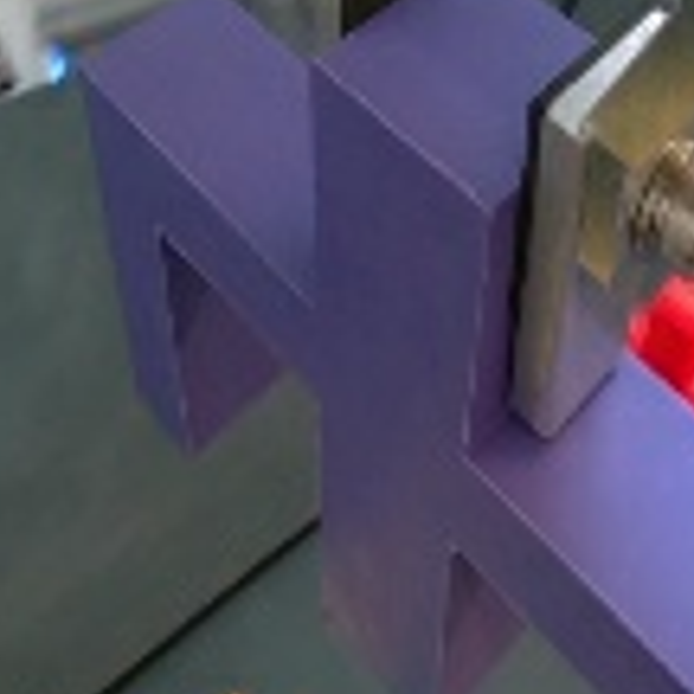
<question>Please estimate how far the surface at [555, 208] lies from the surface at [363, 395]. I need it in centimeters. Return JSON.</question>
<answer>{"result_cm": 4.5}</answer>
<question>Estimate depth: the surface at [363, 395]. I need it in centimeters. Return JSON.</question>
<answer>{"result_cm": 15.1}</answer>
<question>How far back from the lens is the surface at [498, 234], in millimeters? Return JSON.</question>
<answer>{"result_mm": 118}</answer>
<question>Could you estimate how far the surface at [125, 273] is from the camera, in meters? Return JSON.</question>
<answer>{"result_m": 0.207}</answer>
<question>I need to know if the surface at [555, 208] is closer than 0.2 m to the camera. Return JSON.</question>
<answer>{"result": true}</answer>
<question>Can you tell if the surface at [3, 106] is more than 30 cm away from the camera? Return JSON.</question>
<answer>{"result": true}</answer>
